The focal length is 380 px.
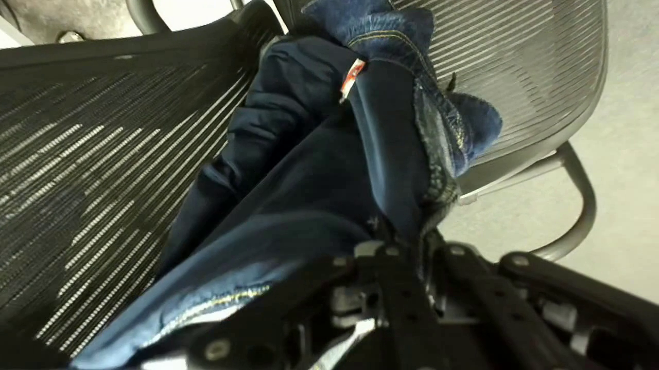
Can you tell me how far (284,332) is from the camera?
0.307 feet

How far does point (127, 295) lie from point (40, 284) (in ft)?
0.21

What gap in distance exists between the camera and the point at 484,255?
4.890 feet

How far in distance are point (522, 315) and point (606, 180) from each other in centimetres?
144.8

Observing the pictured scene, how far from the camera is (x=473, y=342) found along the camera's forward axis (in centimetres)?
8.9

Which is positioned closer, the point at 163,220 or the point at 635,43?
the point at 163,220

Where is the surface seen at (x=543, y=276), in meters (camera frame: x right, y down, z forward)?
(0.062, 0.027, 0.111)

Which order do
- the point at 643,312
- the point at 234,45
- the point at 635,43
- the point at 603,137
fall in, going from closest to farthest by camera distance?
the point at 643,312 → the point at 234,45 → the point at 635,43 → the point at 603,137

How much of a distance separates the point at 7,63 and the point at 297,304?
27.2 centimetres

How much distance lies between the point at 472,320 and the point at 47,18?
1.30 meters

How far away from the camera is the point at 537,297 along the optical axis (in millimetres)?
113

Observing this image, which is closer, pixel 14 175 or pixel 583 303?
pixel 583 303

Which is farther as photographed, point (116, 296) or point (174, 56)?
point (174, 56)

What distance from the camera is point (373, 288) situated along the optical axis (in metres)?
0.12

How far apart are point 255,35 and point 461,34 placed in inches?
13.15

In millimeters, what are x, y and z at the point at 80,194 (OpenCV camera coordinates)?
(-194, 6, 292)

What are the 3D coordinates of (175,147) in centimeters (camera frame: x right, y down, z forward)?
(-15.3, -3.8, 36.9)

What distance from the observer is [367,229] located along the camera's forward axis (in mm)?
156

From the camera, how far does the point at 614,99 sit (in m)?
1.08

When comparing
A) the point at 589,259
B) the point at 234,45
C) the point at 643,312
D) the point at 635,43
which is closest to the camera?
the point at 643,312

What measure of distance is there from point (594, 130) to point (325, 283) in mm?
1322

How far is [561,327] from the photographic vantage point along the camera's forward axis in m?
0.11

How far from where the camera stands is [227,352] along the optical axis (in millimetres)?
84
